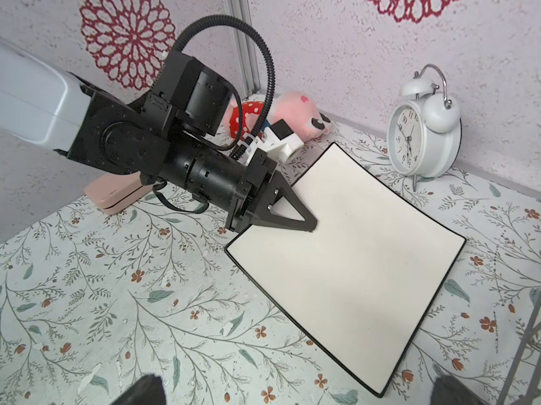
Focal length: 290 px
Dragging the square white plate located at (352, 278) to the left in the image: away from the centre or toward the centre?
=> toward the centre
Suppose someone pokes the white alarm clock so it slides left in the picture; does it go away from the centre or toward the centre of the frame?
=> toward the centre
If I rotate the picture 90 degrees clockwise, is the gripper below or above the white alarm clock?
=> above
